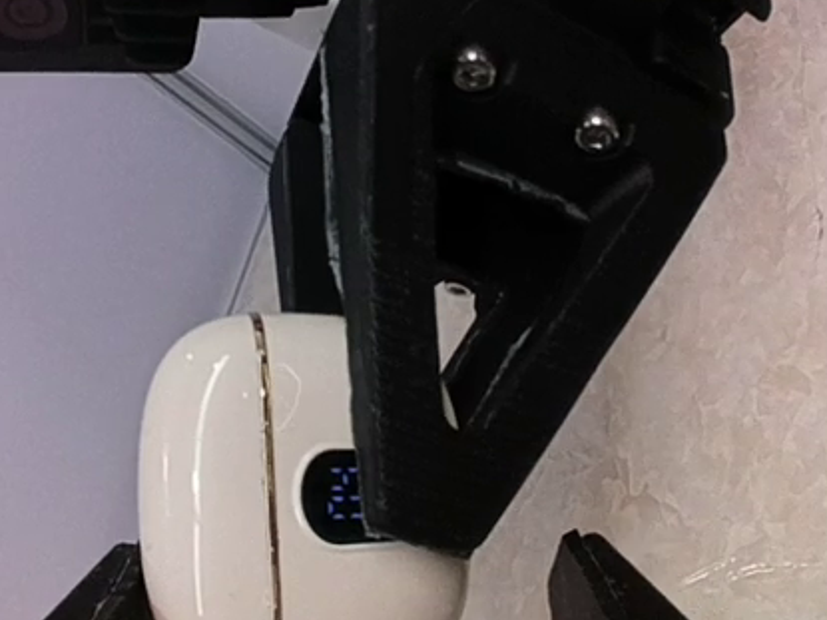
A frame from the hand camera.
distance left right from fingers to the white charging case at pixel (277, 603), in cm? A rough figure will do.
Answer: 1 left
